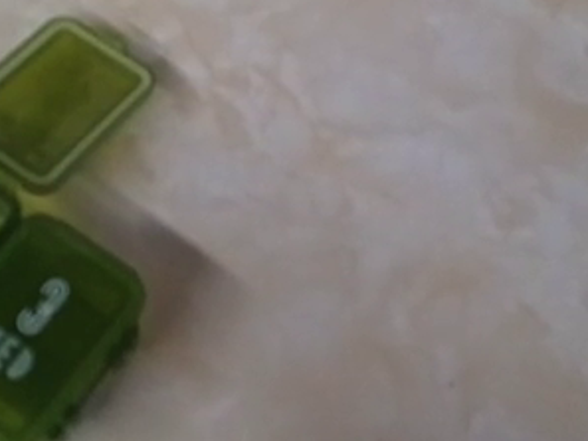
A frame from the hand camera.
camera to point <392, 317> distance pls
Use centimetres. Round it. about 21 centimetres
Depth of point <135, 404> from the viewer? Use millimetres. about 200 millimetres
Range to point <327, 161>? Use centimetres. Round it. about 22 centimetres
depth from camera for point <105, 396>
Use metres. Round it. about 0.20 metres
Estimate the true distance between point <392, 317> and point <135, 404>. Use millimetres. about 56 millimetres
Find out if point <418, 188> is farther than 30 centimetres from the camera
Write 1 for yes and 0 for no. 0
